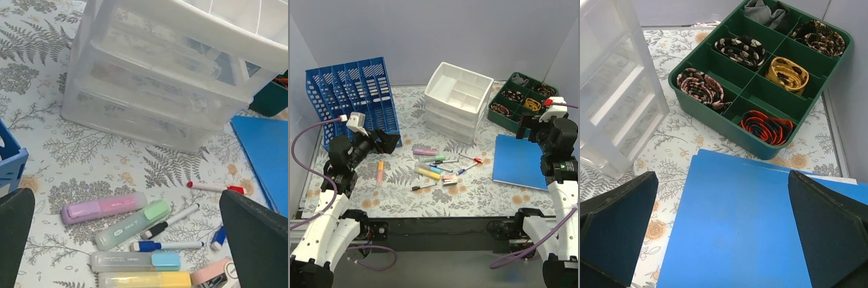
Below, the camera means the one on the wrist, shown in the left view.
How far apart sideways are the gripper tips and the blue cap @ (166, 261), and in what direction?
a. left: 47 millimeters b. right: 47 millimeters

b

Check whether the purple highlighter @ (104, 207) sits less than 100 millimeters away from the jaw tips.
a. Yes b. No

b

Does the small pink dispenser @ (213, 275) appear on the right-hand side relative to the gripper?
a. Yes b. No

a

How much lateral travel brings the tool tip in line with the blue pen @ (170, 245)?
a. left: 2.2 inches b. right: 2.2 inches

b

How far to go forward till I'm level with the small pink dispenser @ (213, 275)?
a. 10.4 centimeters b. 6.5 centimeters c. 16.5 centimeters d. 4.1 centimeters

b

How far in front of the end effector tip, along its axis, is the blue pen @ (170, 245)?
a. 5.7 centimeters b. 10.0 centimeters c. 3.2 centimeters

b

